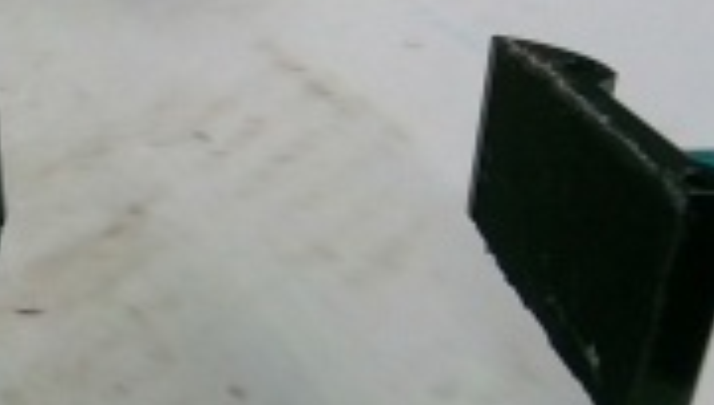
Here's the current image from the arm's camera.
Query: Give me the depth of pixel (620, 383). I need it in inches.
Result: I'd say 3.5 inches.
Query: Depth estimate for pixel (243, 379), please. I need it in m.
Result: Roughly 0.164 meters from the viewpoint.
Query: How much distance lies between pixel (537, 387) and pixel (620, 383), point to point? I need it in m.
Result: Around 0.081 meters, point to point.
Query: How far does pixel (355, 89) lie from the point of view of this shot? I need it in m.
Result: That's 0.211 meters.
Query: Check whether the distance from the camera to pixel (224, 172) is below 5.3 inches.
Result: no
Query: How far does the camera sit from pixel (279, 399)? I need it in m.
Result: Depth: 0.162 meters.
